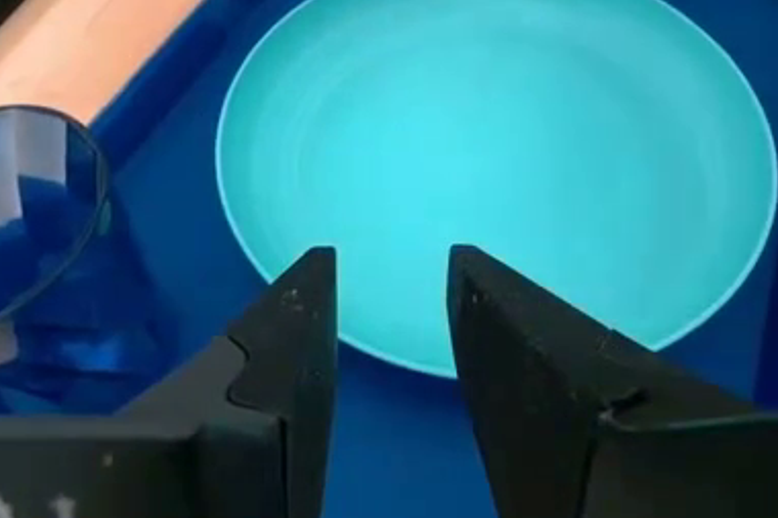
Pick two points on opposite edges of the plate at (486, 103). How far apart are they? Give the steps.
Physical size ≈ 24.4 cm
Edges: (219, 194), (767, 123)
Apparent size = √((767 - 219)² + (194 - 123)²) = 553 px
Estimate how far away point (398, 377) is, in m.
0.277
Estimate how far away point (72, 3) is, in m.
0.452
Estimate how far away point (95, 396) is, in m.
0.275
